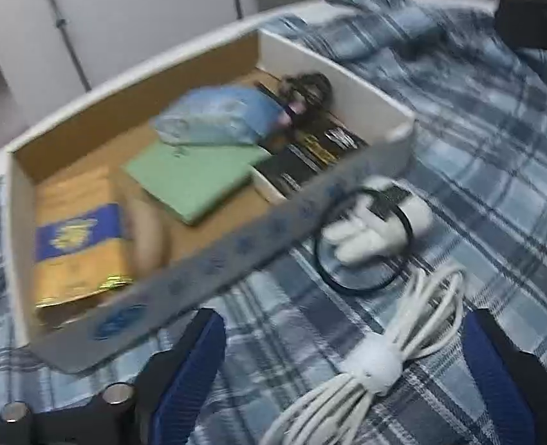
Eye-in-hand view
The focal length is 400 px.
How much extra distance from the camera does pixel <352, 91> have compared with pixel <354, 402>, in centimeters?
10.9
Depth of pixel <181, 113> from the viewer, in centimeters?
26.0
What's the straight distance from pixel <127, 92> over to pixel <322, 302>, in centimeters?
22.5
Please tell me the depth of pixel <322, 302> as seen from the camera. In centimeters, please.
19.3
